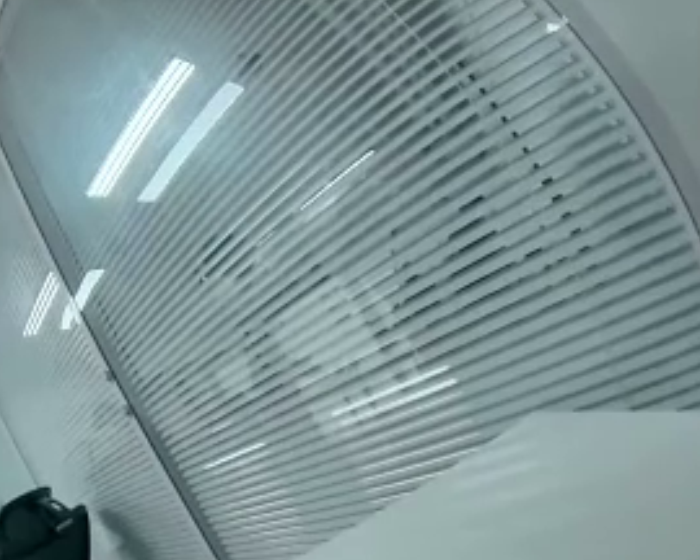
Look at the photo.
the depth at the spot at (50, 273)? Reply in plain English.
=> Close to 0.960 metres.
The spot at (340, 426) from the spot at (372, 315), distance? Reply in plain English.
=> Looks like 0.207 metres.
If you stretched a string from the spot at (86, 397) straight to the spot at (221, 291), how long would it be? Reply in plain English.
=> It comes to 0.649 metres.
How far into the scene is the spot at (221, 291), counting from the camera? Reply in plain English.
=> 0.746 metres or so.
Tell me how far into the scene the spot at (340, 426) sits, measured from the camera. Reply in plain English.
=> Close to 0.668 metres.
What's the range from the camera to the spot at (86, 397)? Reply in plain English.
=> It's roughly 0.964 metres from the lens.
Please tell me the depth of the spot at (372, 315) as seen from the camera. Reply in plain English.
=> Around 0.637 metres.
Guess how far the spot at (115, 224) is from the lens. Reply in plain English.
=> Estimated at 0.845 metres.
